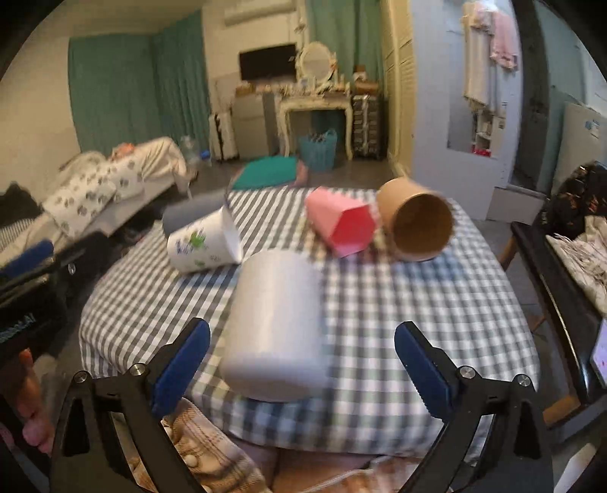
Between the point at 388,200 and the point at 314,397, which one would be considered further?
the point at 388,200

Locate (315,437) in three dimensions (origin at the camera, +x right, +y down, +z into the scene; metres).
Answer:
(0.009, 0.126, 0.126)

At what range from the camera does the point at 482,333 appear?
0.550 feet

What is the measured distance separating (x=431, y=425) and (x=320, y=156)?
2.026 m

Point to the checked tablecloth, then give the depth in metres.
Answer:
[417,311], 0.202 metres

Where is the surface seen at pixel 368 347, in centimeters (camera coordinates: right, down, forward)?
(5.4, 7.7, 17.8)

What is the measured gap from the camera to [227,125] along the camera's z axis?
2327 millimetres

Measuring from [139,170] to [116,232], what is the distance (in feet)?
1.433

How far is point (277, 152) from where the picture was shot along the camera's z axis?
105.66 inches

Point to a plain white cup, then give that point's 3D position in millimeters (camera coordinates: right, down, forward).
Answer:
[275,326], at (-16, 42, 134)

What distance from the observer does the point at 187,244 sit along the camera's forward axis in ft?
0.805

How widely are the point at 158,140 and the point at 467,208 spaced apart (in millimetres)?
2180

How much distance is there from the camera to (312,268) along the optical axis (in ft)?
0.617

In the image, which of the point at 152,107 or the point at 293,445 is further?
the point at 152,107

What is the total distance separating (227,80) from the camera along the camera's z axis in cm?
227.0

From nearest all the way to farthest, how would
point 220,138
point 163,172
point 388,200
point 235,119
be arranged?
point 388,200 < point 163,172 < point 235,119 < point 220,138

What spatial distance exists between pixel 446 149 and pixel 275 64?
86.62 inches

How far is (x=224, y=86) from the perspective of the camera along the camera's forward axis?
2.336m

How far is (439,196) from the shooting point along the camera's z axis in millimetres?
215
